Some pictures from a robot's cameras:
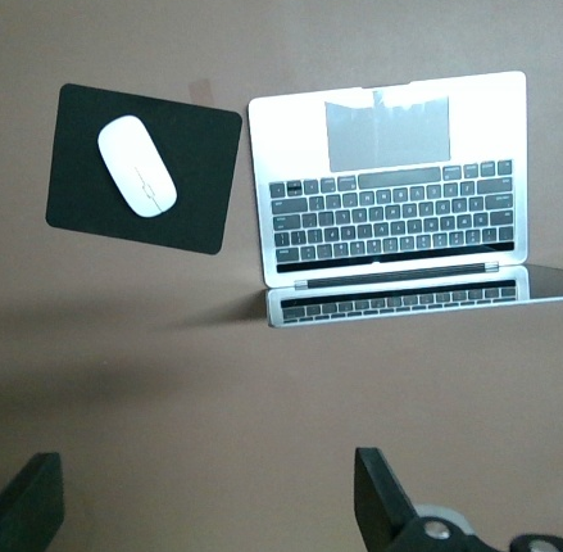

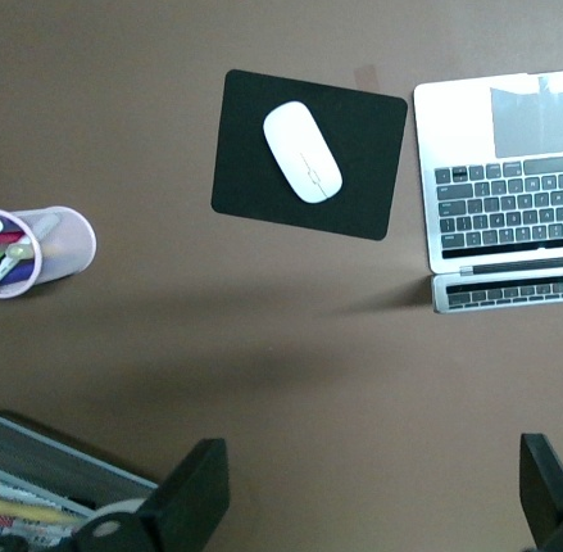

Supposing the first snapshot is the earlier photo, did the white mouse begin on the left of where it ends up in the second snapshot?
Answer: yes
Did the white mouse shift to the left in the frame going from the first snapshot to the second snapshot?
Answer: no
